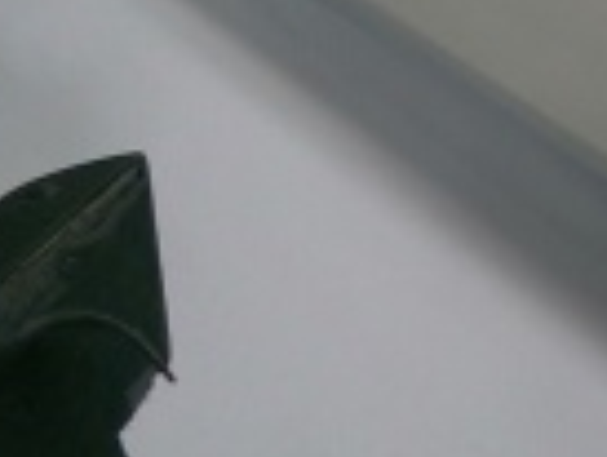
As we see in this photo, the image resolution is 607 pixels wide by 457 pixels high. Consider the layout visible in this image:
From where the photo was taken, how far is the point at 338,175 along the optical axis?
33.1 centimetres

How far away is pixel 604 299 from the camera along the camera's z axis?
28.0 centimetres

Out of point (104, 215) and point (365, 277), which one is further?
point (365, 277)

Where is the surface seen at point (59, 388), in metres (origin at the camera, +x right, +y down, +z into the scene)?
(-0.017, 0.012, 0.079)

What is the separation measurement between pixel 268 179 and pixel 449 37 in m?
0.080

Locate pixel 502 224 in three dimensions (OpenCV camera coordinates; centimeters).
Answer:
(6.4, -0.1, 30.4)

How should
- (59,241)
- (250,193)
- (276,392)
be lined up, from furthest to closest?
(250,193) → (276,392) → (59,241)

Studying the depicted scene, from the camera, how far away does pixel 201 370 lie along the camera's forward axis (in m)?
0.304

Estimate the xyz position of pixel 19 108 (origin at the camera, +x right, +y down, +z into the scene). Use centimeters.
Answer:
(-10.2, -4.6, 38.5)

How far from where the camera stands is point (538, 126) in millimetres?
309

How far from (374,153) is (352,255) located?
41 millimetres

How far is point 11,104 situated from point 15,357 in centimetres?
32.9

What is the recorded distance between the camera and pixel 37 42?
403 millimetres

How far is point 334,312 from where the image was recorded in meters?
0.302

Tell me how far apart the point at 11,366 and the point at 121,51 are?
32.9 cm

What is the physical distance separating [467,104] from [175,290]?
115mm

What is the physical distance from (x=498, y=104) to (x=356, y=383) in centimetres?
11.0

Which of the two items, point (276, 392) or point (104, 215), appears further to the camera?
point (276, 392)

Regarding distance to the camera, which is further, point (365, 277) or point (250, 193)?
point (250, 193)

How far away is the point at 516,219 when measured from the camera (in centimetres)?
30.3

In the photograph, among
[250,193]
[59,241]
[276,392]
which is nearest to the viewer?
[59,241]

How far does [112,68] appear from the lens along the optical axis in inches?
15.19

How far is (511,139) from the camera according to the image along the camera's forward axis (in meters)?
0.320
